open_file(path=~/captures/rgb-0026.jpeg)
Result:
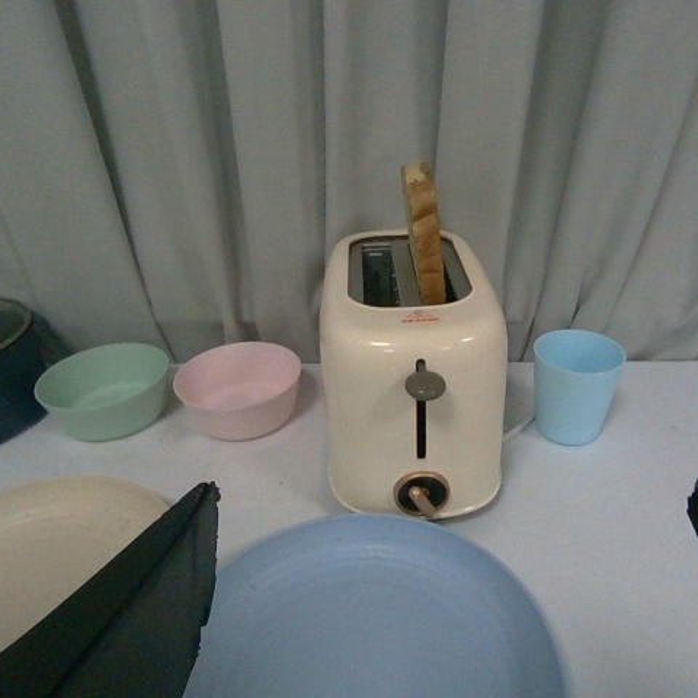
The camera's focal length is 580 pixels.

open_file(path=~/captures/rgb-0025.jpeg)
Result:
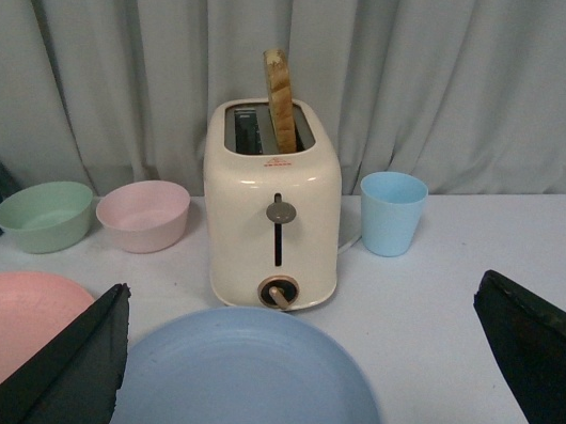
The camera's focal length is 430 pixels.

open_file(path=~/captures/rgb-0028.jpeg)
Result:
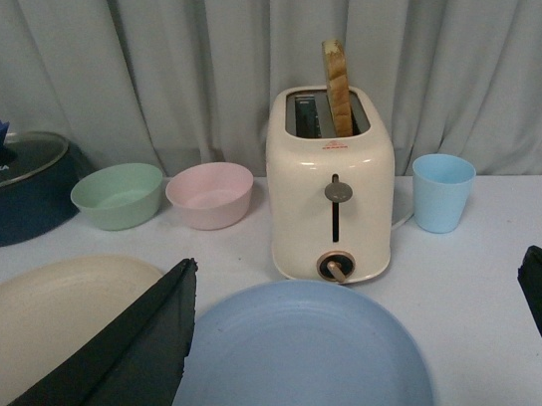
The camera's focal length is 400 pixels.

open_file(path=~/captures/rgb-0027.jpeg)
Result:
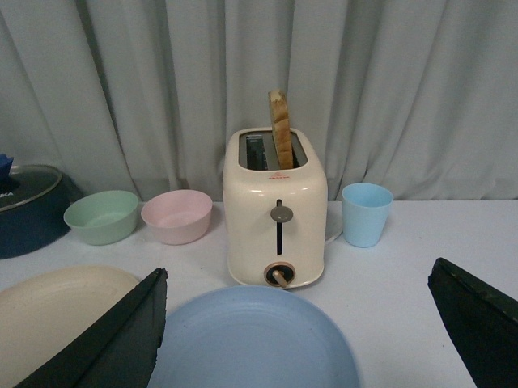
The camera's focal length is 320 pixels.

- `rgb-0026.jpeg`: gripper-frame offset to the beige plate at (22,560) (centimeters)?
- left 26.2 cm, then down 25.6 cm, then forward 19.9 cm
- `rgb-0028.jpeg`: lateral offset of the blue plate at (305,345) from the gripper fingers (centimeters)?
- left 1.3 cm
